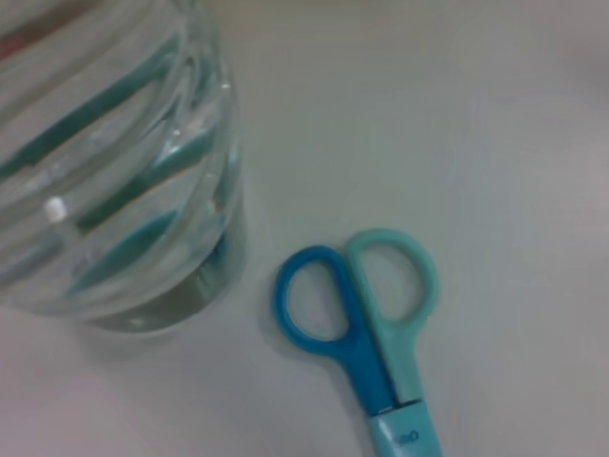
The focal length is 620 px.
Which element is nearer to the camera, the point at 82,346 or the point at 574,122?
the point at 82,346

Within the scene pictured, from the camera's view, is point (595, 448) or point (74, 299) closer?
point (74, 299)

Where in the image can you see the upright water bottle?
[93,173]

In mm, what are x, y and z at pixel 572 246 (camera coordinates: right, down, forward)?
(89, 6, 209)

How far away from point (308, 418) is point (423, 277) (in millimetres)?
58

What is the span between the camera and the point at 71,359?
0.19 m

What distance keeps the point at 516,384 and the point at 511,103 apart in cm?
9.5

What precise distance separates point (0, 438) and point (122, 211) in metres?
0.14

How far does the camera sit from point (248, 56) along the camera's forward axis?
0.709 feet

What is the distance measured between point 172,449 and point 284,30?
0.14 metres

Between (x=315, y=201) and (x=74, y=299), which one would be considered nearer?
(x=74, y=299)

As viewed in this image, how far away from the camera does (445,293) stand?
203 millimetres

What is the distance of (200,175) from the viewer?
0.10 meters

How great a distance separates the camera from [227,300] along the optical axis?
197mm

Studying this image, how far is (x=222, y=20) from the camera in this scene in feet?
0.72

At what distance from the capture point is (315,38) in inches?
8.64

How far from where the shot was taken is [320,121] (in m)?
0.21

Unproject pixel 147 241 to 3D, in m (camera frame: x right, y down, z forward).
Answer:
(-0.023, 0.002, 0.092)
